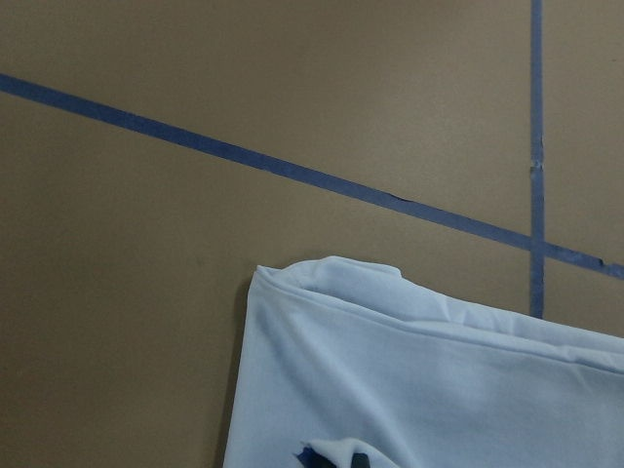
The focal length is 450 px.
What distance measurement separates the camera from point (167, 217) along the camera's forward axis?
0.236 metres

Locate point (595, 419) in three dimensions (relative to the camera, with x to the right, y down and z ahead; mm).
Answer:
(161, 104, 257)

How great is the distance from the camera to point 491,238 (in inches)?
11.06

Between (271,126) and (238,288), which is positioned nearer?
(238,288)

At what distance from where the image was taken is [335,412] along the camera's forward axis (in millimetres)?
223

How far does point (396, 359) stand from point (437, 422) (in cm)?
3.8

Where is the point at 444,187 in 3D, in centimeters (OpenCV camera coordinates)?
(8.2, -3.1, 28.4)

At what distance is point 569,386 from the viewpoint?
0.851ft

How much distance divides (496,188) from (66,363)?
263 mm

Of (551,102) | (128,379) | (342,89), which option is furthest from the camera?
(551,102)

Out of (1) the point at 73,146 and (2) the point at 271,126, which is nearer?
(1) the point at 73,146

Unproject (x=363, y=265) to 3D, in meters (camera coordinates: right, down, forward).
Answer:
(0.028, 0.016, 0.250)

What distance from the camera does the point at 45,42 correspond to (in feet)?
0.825

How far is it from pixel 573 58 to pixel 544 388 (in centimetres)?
25.9

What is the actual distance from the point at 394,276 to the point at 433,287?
2.5 cm

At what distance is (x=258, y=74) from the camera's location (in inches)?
10.92

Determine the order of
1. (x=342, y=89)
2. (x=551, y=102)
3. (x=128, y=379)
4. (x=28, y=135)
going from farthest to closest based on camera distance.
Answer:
(x=551, y=102) > (x=342, y=89) > (x=28, y=135) > (x=128, y=379)

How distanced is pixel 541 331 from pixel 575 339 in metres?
0.023

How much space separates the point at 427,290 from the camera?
0.256 m

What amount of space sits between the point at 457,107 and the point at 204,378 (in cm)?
23.5

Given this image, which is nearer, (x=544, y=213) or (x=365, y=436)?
(x=365, y=436)

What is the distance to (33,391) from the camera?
0.197 m

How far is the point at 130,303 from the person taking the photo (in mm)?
218
